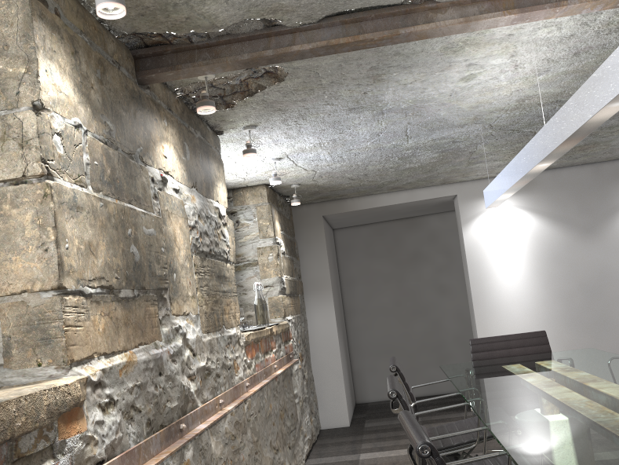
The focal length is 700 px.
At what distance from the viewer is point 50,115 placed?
1770 mm

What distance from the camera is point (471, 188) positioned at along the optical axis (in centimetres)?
658

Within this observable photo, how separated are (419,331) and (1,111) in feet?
21.6

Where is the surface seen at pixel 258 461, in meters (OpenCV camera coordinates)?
(-0.26, 1.19, 3.58)

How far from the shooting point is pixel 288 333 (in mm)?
5235

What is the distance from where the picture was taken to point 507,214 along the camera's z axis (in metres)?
6.52

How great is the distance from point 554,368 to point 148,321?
214cm

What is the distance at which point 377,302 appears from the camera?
7930 mm

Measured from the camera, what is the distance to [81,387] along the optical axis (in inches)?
64.8

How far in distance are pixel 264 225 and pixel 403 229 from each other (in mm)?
2983

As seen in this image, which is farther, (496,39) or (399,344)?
(399,344)

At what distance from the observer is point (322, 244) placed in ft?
21.9

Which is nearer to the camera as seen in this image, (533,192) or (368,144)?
(368,144)

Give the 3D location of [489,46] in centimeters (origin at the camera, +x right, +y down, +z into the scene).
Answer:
(76, -78, 294)

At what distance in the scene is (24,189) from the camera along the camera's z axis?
170 centimetres

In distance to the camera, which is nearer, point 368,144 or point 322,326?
point 368,144

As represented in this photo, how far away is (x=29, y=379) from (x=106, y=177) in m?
0.67

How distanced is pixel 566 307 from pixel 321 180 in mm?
2663

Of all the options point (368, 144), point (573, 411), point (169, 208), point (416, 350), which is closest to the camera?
point (573, 411)

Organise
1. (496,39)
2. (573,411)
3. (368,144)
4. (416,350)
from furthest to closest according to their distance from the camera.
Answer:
(416,350) → (368,144) → (496,39) → (573,411)

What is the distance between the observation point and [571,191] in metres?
6.48

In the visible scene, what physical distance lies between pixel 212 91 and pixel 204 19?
80 cm

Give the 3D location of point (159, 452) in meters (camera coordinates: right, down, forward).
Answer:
(-0.45, 0.66, 2.08)
